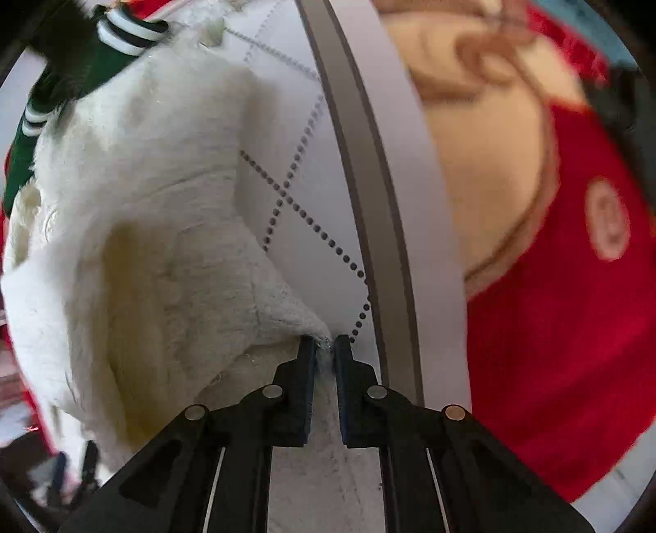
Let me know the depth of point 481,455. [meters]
0.044 m.
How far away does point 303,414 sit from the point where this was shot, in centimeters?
7.0 cm.
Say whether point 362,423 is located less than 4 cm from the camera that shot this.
No.
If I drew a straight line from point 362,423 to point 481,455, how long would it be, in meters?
0.037 m.
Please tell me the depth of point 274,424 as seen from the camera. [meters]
0.064 m.
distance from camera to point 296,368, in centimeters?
9.6 cm.
